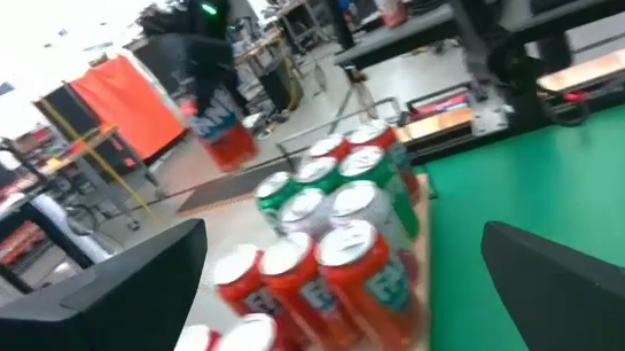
distance, fingertips to the red Coca-Cola can @ <375, 133> = 15.0 inches
